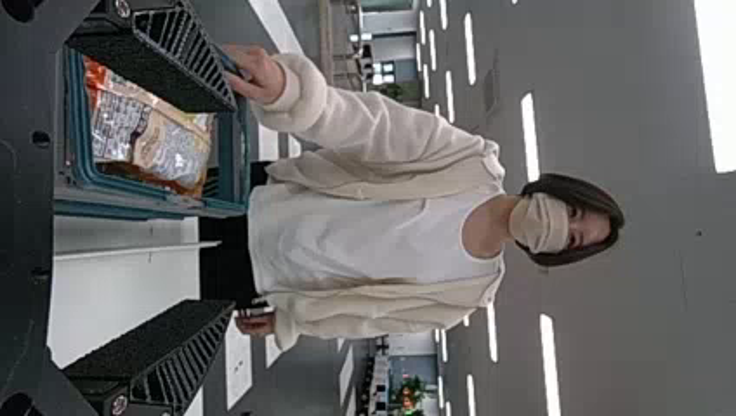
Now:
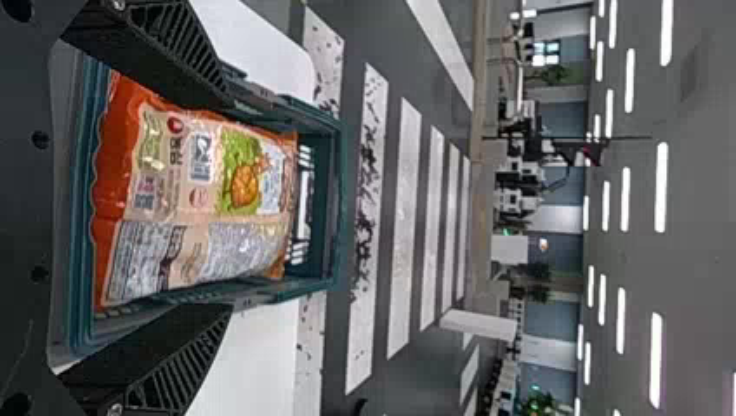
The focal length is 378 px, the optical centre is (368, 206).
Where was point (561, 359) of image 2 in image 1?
[423, 345]
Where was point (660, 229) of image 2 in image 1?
hidden
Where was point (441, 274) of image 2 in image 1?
hidden
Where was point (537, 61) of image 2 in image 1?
[376, 80]
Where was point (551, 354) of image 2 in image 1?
[414, 343]
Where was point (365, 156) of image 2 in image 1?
hidden
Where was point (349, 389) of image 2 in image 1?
[231, 403]
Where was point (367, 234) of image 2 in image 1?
hidden
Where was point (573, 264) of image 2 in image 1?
hidden
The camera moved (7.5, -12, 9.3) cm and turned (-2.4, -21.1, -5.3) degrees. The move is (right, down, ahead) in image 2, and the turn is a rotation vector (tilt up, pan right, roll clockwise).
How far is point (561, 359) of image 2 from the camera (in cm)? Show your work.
Same point in image 1: (423, 345)
Lens distortion: small
Corrected for the turn = (423, 345) rotated by (2.4, 21.1, 5.3) degrees = (563, 355)
Parallax in y = 355 − 359 = -4 px, too small to triangulate
Depth by eye ≈ 1265.8 cm
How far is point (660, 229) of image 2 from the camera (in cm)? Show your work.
Same point in image 1: hidden, so can't triangulate
Depth by eye ≈ 519.1 cm
